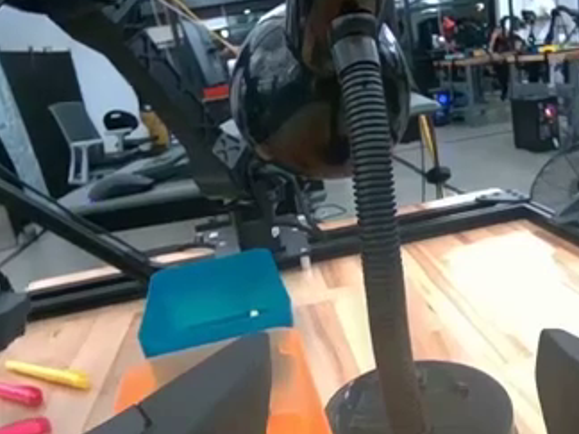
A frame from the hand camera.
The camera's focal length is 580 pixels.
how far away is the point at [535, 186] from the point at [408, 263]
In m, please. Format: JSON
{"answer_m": 2.24}

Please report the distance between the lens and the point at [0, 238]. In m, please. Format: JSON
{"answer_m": 4.46}

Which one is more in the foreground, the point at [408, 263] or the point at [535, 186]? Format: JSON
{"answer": "point at [408, 263]"}

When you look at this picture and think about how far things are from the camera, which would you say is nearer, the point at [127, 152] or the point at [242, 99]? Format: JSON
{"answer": "point at [242, 99]"}

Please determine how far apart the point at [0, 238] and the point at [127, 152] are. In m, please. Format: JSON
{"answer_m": 1.65}

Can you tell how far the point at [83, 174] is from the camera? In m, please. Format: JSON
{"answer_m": 5.65}

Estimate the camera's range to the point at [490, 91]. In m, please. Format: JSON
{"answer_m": 5.22}

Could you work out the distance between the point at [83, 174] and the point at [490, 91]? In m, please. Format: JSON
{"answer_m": 3.84}

